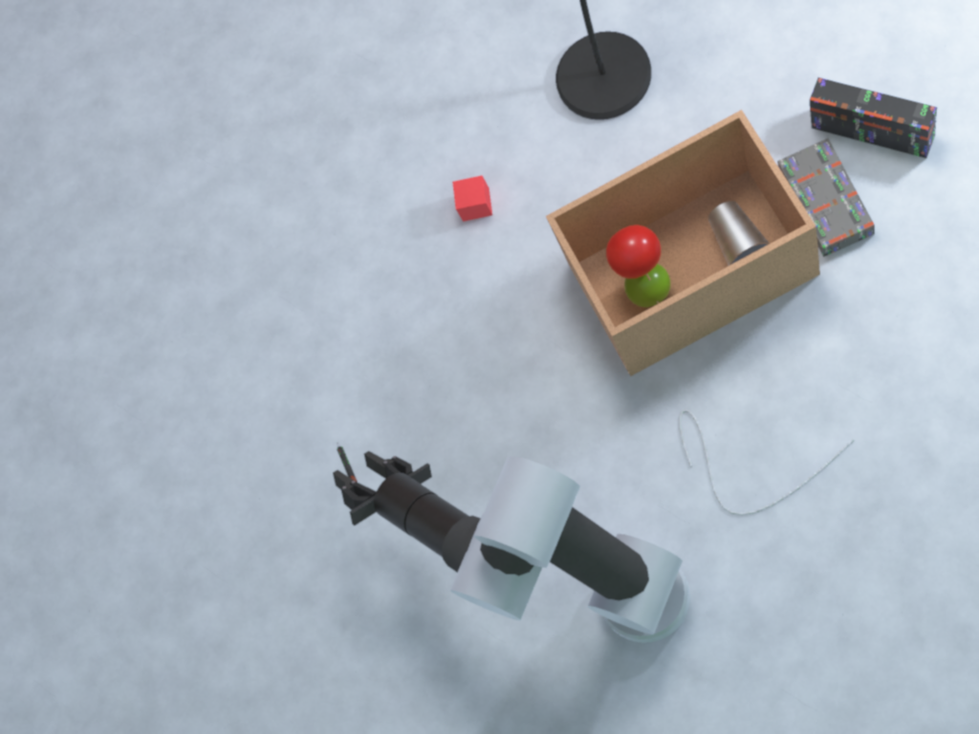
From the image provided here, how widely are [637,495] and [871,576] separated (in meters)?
0.33

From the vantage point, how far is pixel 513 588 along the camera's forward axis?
187.9 cm

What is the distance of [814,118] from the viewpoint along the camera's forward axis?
2.28m

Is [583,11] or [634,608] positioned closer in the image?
[634,608]

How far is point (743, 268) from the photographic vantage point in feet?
6.88

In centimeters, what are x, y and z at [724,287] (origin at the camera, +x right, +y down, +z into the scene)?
(31.1, -10.6, 212.3)

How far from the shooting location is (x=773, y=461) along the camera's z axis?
85.46 inches

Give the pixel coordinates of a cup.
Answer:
(735, 232)

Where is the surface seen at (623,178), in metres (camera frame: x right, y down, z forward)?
(0.181, -0.255, 2.166)

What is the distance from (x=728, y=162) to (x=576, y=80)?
0.29 m

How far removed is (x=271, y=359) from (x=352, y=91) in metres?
0.45

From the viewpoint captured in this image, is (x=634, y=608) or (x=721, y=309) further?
(x=721, y=309)

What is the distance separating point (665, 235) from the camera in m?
2.31

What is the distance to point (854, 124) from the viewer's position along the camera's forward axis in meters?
2.25

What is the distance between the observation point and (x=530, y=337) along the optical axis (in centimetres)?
230.8

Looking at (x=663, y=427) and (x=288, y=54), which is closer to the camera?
(x=663, y=427)

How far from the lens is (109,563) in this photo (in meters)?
2.34

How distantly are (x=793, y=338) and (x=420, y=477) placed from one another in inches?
21.95
